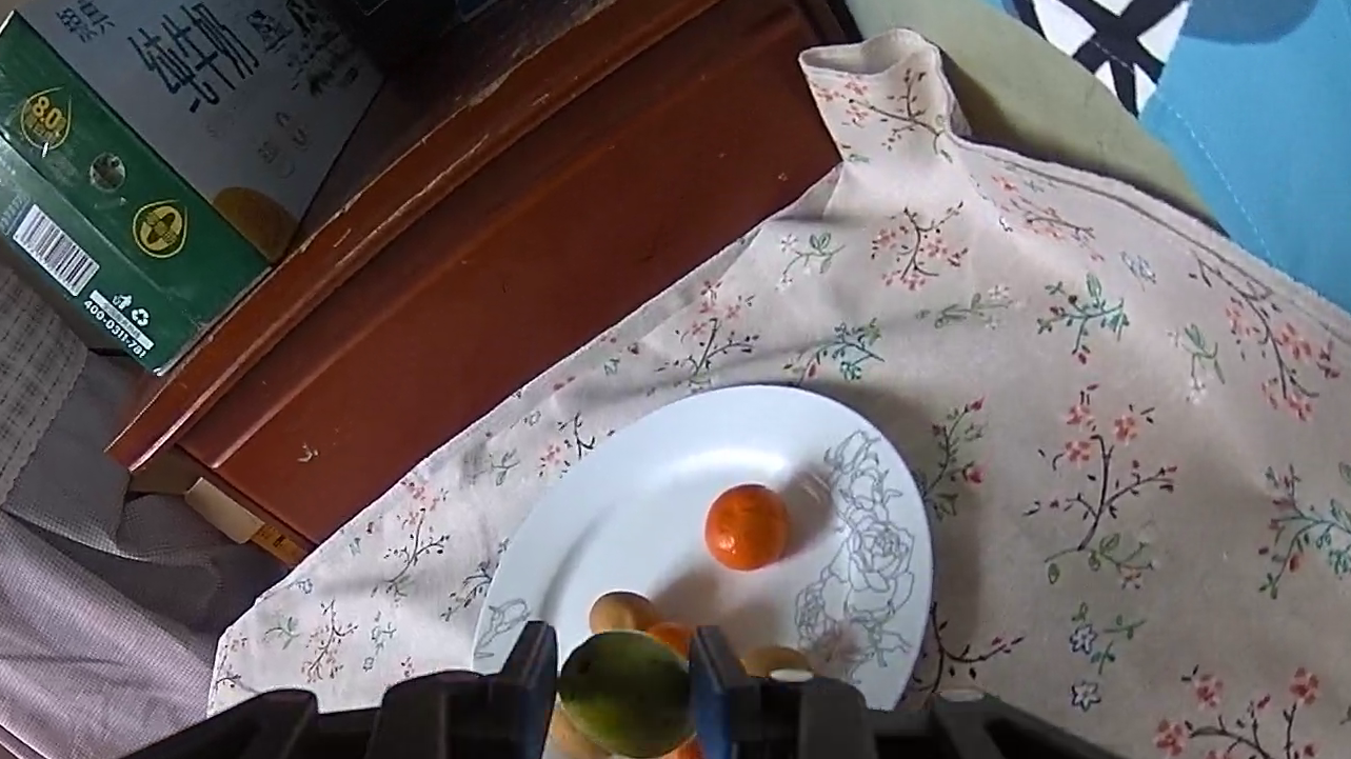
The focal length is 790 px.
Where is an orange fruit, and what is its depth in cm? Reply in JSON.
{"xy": [748, 526], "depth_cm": 28.1}
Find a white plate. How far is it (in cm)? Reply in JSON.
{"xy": [626, 516], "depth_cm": 35.4}
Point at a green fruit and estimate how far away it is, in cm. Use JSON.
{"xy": [619, 682], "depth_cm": 14.1}
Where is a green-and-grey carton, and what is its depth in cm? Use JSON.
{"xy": [152, 126], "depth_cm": 30.4}
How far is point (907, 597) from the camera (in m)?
0.243
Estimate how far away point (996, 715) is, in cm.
7.9
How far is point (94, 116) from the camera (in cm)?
28.1
